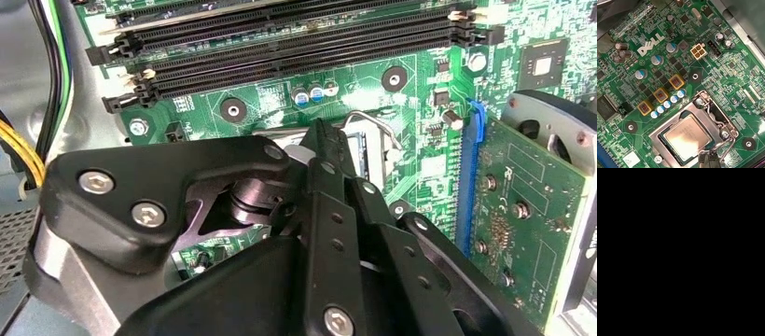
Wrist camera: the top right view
Does the surface at (749, 129) or the surface at (707, 158) sit farther from the camera? The surface at (749, 129)
For this image, determine the depth of the cpu at (687, 137). Give it in inches. 7.0in
what is distance between the surface at (761, 121) and the cpu at (687, 137)
Give it in inches. 2.6in
What is the direct line distance between the surface at (663, 55) and the surface at (749, 129)? Give it in inches. 3.9in
What's the z-distance of the surface at (722, 37) from the camera? Give it in inches. 6.3in
